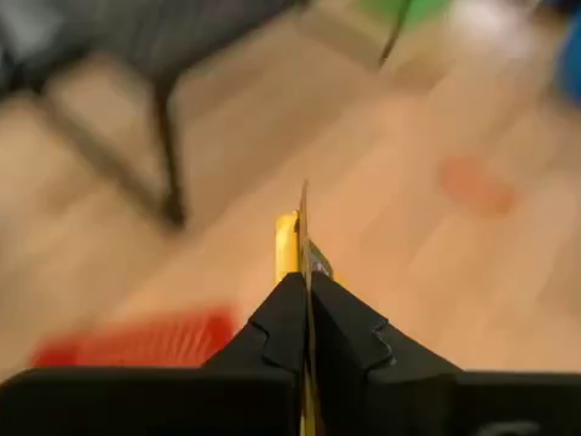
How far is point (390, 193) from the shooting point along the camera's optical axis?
0.369 meters

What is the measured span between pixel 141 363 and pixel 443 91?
418 millimetres

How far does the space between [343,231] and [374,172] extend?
77mm

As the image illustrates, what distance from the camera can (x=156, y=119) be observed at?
0.211 meters

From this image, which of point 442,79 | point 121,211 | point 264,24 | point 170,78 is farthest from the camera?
point 442,79

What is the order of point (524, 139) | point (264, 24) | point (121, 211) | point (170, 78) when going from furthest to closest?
point (524, 139) → point (121, 211) → point (264, 24) → point (170, 78)

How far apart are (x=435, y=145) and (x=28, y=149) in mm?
390

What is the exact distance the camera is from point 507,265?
0.344 meters

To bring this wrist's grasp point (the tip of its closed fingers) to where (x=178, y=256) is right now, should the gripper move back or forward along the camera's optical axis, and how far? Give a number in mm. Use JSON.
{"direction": "forward", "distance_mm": 195}

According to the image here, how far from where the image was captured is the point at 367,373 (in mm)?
59

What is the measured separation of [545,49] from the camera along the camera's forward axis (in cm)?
53.1

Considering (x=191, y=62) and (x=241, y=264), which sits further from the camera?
(x=241, y=264)

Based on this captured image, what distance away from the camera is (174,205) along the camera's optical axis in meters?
0.283

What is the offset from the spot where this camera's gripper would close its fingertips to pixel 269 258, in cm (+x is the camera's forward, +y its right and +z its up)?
(20.6, -2.1, -1.3)

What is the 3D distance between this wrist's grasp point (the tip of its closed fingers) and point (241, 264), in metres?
0.205

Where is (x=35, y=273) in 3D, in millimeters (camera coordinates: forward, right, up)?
(281, -192, -41)

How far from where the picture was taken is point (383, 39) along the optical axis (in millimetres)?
496

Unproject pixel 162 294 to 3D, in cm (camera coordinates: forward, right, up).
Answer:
(28.7, -9.6, -5.8)

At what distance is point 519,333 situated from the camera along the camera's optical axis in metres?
0.312

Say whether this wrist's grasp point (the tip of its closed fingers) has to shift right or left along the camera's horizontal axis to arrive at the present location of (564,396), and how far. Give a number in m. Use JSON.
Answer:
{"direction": "right", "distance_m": 0.022}

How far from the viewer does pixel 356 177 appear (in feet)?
1.224

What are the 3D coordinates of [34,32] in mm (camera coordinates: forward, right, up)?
(397, -272, 197)

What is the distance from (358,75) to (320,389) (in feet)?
1.390

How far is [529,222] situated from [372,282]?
0.171 m

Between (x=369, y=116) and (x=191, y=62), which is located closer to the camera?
(x=191, y=62)

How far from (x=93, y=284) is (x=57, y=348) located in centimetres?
5.0

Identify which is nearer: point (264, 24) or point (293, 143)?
point (264, 24)
